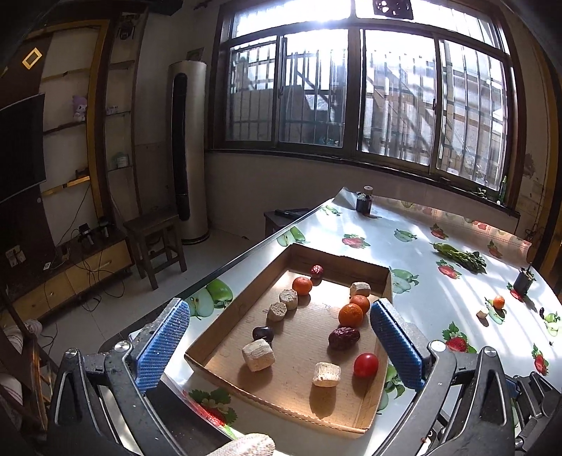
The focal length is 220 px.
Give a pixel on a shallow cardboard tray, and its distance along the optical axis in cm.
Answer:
(365, 262), 37.6 cm

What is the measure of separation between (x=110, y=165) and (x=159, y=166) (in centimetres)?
46.8

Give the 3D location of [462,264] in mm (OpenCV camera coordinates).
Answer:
(500, 77, 433)

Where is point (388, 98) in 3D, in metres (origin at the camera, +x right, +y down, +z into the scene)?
(0.755, -0.966, 1.138)

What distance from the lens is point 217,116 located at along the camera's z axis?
5.903 ft

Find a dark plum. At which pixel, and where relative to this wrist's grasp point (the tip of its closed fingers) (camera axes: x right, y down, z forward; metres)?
[262, 333], offset (-0.021, 0.085, 0.116)

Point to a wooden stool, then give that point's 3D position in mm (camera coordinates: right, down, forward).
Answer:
[152,221], at (-883, -106, 1311)

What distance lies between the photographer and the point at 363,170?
4.276 ft

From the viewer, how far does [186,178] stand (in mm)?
1677

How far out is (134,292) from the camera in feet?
4.159

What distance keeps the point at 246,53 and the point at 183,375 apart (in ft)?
7.415

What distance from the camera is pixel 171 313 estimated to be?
0.088 metres

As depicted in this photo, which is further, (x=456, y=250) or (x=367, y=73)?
(x=367, y=73)

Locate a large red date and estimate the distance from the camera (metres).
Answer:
[343,337], 0.239 metres

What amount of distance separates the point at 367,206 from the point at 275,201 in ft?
3.566

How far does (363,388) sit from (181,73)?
2.071 meters

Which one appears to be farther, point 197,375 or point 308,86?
point 308,86

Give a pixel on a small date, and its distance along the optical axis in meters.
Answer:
[317,270], 0.379 meters

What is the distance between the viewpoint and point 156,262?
159.9 cm

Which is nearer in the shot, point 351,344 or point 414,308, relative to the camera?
point 351,344

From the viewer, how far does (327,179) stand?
1.455 m

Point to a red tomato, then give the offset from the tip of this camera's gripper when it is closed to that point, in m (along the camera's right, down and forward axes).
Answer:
[365,365], offset (0.097, 0.112, 0.070)

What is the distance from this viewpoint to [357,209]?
0.746 m
